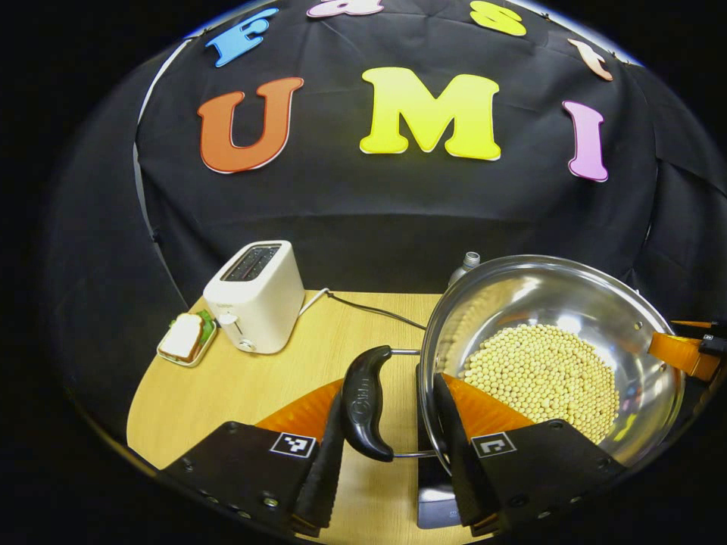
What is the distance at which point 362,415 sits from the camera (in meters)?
0.096

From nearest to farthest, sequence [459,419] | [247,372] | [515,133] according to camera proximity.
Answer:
[459,419], [247,372], [515,133]

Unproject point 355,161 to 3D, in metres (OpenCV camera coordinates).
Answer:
(-0.028, -0.305, 0.533)

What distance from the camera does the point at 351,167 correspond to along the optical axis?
541mm

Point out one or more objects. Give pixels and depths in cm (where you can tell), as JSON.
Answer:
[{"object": "wooden table", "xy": [243, 386], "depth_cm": 35.2}, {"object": "steel pot", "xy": [550, 356], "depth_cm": 16.2}, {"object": "white toaster", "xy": [254, 297], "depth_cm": 35.8}, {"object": "sandwich plate", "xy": [184, 341]}]

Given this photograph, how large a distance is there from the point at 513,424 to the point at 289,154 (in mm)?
655

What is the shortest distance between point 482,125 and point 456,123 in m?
0.069

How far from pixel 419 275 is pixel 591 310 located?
0.519 m

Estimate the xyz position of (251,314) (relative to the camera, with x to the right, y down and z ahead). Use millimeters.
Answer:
(-187, 76, 365)

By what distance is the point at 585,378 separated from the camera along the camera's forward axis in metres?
0.128

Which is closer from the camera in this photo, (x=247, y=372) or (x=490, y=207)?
(x=247, y=372)

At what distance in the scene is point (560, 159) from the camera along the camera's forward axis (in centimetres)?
43.0

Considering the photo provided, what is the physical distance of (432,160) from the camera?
52.0cm

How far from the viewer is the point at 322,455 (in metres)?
0.063

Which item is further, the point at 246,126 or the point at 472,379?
the point at 246,126

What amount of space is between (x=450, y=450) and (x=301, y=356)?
1.299 ft

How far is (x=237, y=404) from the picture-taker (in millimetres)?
316

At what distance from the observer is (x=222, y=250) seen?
0.652 m
